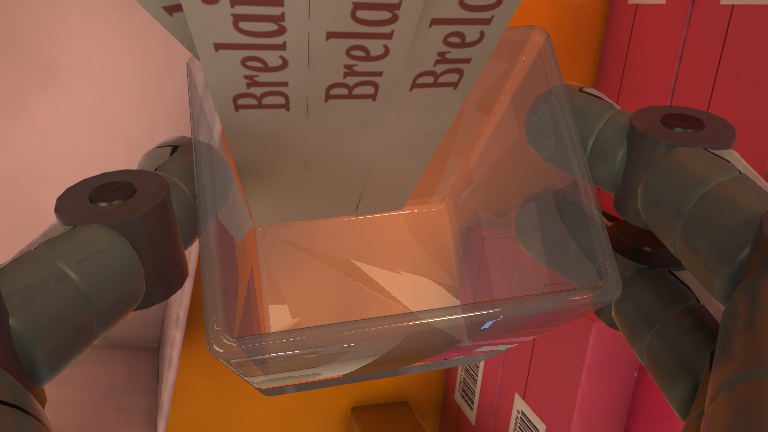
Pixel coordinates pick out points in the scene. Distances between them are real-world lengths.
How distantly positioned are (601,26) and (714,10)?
6.9 cm

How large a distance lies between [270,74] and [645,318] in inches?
2.77

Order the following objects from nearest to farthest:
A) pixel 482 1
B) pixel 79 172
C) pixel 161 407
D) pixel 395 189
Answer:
pixel 482 1
pixel 395 189
pixel 161 407
pixel 79 172

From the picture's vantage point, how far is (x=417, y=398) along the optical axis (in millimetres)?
349

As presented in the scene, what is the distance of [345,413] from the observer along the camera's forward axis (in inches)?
13.27

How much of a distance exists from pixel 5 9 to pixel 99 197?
174 millimetres

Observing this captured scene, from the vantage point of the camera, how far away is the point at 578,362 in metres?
0.23

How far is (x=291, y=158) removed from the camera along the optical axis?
0.405 feet

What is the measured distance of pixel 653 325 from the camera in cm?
10.0

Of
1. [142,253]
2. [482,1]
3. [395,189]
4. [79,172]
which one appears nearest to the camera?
[482,1]

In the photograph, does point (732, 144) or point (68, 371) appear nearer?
point (732, 144)

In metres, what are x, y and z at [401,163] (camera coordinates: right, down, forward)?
(0.004, -0.012, 0.139)

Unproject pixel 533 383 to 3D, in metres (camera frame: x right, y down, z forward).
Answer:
(0.063, 0.071, 0.263)

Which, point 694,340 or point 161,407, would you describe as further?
point 161,407

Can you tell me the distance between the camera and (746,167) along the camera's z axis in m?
0.09

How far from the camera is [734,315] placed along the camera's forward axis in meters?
0.07

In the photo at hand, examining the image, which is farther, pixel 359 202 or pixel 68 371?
pixel 68 371

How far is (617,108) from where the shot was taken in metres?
0.11

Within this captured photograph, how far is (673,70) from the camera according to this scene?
0.27 metres

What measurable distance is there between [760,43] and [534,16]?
0.10 metres

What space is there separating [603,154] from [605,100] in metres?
0.01

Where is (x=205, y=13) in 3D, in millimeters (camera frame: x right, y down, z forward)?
(-20, -23, 71)

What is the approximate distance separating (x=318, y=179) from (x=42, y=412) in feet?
0.26
